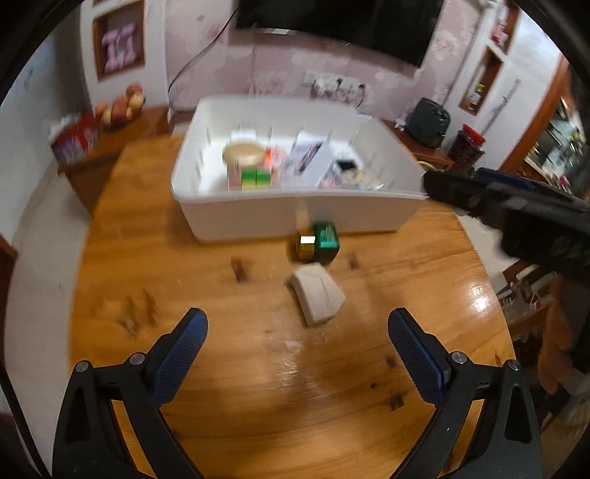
Input: Please report the distance between the lens and the spot at 357,313. Report lengths in cm. A rough figure will do. Tell me briefly.
Output: About 24 centimetres from the camera.
Input: The spot at 318,391 vs the spot at 305,333: is the first one nearer the camera? (Y/N)
Output: Y
Input: Tell me how far into the scene the spot at 118,210 sits, measured from the camera. Report lengths in cm. A rough figure will do. Tell me briefly.
Output: About 25 centimetres.
